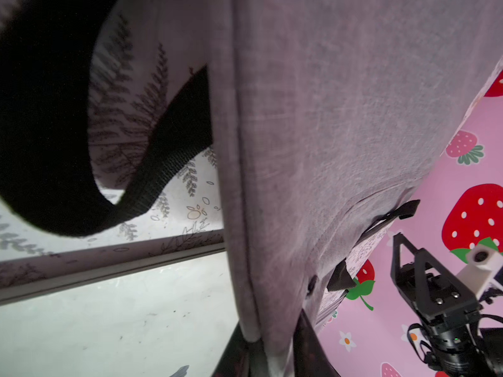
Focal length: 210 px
Question: The gripper should point straight at the black strap at 35,73. How far must it move in each in-plane direction in metres? A rough figure will do. Just the number. Positive means right and up.
Answer: [-0.07, +0.09]

